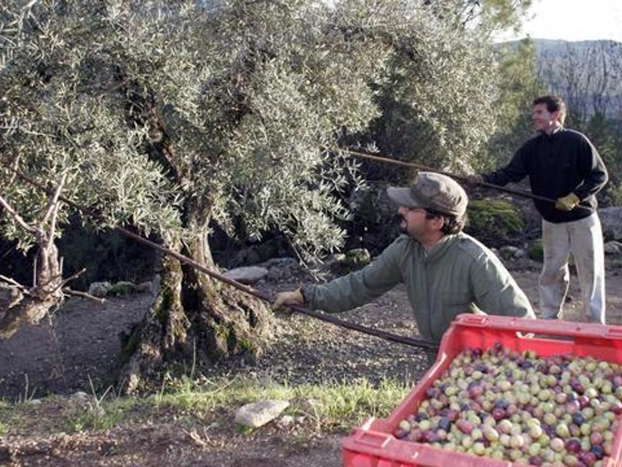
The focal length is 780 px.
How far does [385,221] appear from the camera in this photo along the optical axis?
12597 mm

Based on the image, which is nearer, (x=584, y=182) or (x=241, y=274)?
(x=584, y=182)

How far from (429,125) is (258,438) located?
7.68 metres

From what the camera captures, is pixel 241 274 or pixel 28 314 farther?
pixel 241 274

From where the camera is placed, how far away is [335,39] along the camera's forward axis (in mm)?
6165

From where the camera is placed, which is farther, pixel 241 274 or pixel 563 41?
pixel 563 41

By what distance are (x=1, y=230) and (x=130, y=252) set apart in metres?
8.25

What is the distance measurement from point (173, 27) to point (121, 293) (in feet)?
20.3

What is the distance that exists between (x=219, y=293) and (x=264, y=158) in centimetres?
227

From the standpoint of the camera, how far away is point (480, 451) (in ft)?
7.89

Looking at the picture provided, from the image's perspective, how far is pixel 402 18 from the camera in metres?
6.69

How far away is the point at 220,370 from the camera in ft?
22.9

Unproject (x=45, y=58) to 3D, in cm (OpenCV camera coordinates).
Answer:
(-155, -102, 465)

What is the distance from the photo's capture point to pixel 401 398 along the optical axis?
15.0ft

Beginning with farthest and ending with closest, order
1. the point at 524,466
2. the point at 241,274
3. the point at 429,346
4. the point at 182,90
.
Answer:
the point at 241,274
the point at 182,90
the point at 429,346
the point at 524,466

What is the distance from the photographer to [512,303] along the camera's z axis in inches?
134

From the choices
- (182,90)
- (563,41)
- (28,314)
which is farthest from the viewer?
(563,41)

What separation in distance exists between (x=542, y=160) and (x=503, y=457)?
4406 millimetres

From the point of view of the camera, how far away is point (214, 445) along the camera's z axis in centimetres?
400

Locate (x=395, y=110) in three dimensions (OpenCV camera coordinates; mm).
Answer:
(1286, -1882, 11937)

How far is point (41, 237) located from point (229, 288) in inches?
148

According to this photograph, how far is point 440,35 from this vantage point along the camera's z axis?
7133mm

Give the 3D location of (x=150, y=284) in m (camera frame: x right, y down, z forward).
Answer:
(-2.20, 0.69, 10.89)
